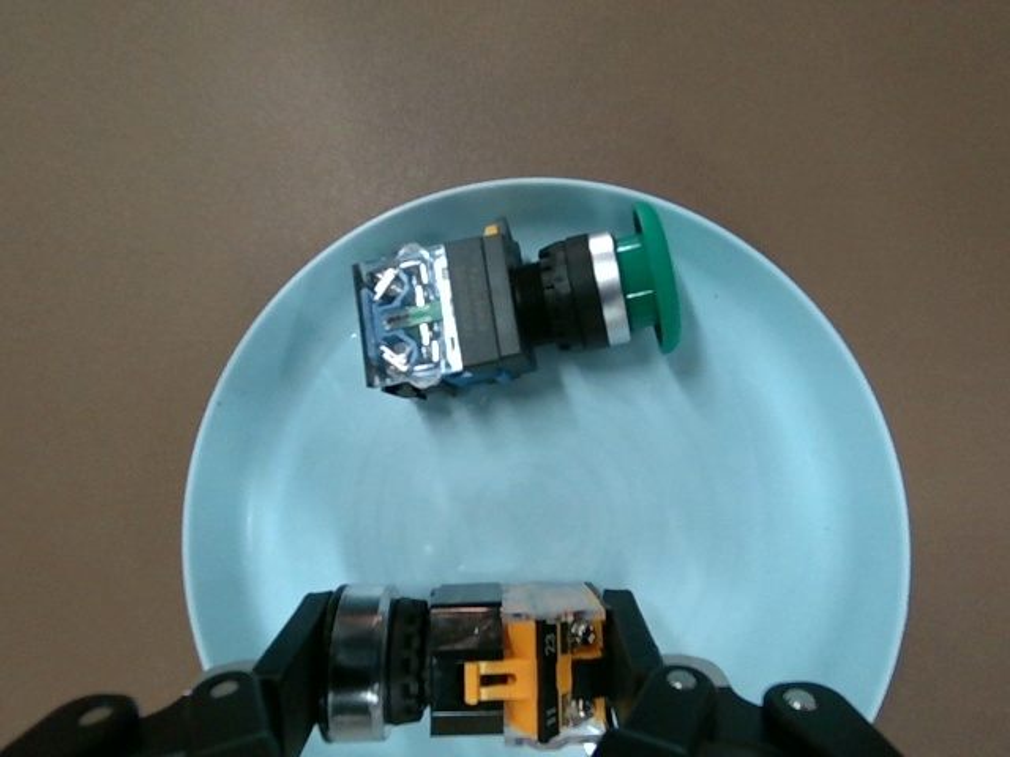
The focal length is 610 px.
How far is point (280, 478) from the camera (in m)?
0.18
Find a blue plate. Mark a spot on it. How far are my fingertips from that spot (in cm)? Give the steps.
Where the fingertips would meet: pixel (471, 616), depth ~ 16.4 cm
Blue plate: pixel (717, 477), depth ~ 16.5 cm
Forward = object depth - fingertip depth = 16.5 - 16.4 = 0.1 cm
Right of the fingertips ~ 6.6 cm
Down from the fingertips ~ -3.8 cm
Total distance = sqrt(forward**2 + right**2 + down**2) = sqrt(0.1**2 + 6.6**2 + (-3.8)**2) = 7.6 cm
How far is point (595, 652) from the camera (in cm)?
13.2
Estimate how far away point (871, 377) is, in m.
0.16
